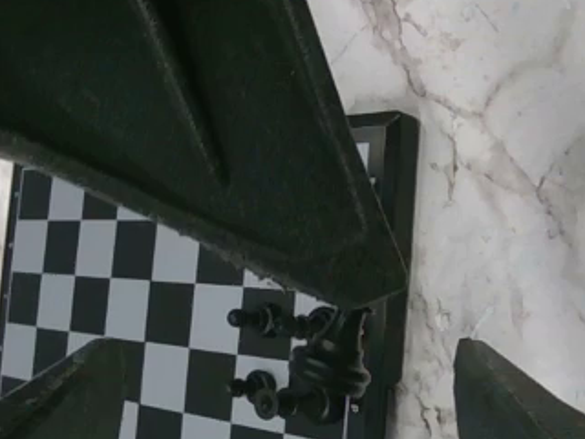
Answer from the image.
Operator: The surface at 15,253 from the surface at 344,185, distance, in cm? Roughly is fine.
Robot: 40 cm.
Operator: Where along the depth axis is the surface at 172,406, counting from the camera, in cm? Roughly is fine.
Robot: 39 cm.
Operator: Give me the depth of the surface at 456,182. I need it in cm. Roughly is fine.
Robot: 33 cm.
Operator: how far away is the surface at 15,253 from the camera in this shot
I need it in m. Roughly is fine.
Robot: 0.49 m.
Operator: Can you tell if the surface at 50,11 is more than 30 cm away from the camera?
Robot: Nope.
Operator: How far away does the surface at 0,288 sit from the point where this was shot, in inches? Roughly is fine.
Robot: 20 in.
